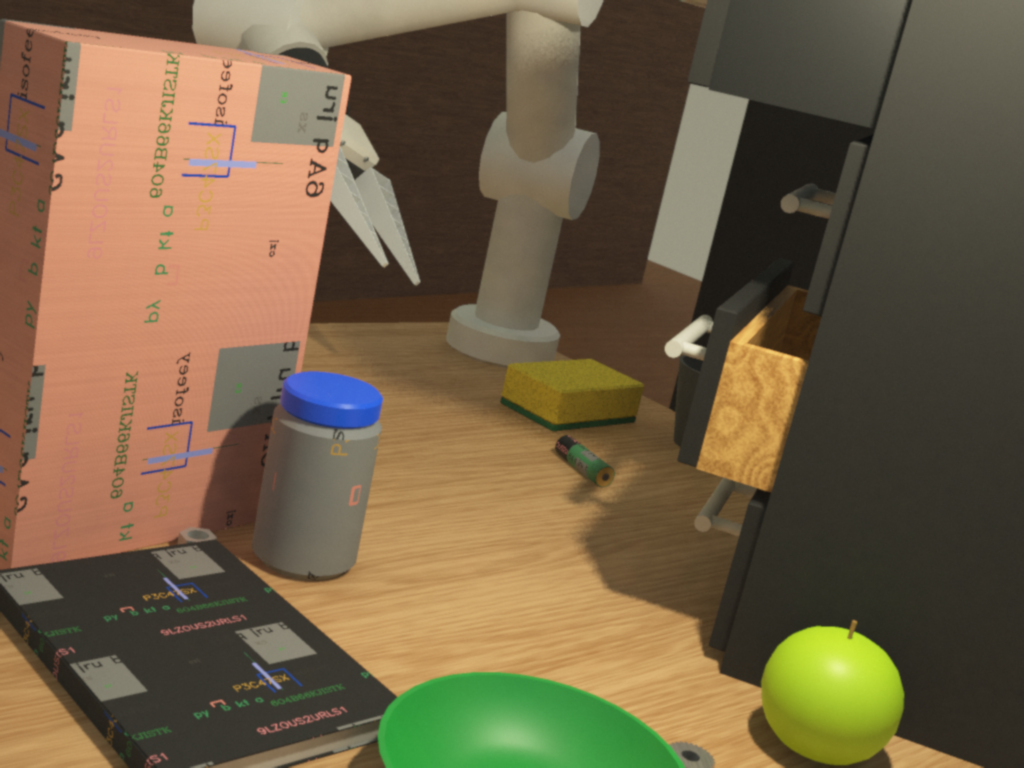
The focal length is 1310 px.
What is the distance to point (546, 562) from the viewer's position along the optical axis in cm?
87.3

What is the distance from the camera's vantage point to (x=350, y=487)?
76.2 cm

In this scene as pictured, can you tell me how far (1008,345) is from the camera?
0.682 meters

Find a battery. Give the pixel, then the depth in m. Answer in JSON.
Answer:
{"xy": [585, 461], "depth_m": 1.040}

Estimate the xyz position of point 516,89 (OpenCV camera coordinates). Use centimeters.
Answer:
(0.4, -27.1, 120.2)

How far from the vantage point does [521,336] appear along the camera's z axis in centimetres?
128.9

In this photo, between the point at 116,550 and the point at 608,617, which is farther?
the point at 608,617

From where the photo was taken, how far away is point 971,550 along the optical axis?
710mm

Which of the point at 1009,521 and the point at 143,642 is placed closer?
the point at 143,642

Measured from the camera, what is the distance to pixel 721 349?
0.744 m

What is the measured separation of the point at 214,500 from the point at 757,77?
407 millimetres

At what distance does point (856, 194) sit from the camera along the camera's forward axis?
702 mm

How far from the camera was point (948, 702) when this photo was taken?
2.400 feet

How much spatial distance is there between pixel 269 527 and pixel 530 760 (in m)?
0.224

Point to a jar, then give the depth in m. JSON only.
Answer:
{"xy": [317, 475], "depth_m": 0.751}

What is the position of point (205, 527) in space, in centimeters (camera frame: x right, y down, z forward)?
(-18.9, 8.8, 80.5)

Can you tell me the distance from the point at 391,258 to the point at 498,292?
149.67 inches

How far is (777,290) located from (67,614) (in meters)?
0.509

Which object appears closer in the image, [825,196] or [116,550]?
[116,550]
